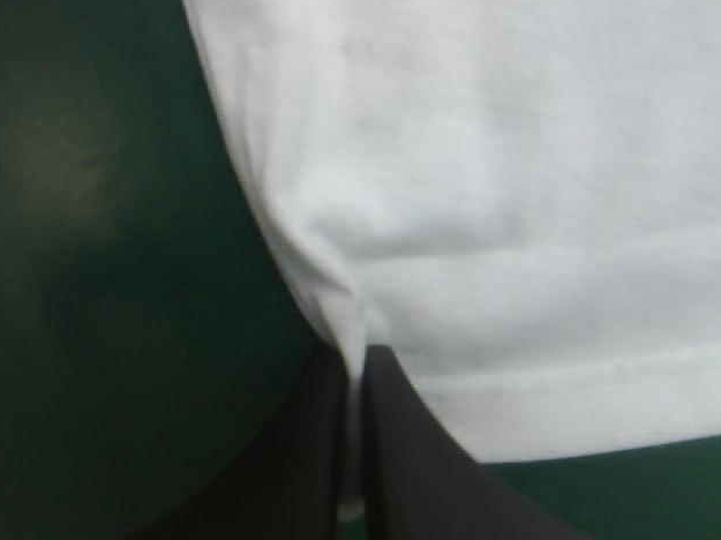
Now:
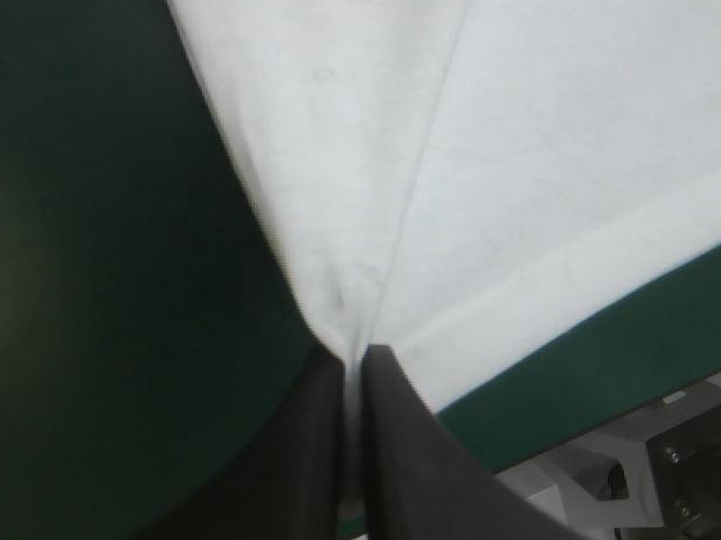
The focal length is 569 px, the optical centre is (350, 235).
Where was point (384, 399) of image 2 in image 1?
on the gripper
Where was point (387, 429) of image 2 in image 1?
on the gripper
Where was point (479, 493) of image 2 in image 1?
on the gripper
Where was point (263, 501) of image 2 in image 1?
on the gripper
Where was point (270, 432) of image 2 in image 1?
on the gripper
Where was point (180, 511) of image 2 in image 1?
on the gripper
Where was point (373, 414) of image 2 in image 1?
on the gripper
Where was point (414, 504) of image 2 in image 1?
on the gripper
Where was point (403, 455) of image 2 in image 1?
on the gripper
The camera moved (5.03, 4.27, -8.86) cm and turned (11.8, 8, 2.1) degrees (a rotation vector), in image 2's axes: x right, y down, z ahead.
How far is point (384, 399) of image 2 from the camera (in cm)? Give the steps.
In image 1: it moves with the camera, so can't triangulate
Estimated depth ~ 9.2 cm
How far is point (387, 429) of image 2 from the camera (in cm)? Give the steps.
In image 1: it moves with the camera, so can't triangulate
Estimated depth ~ 8.4 cm
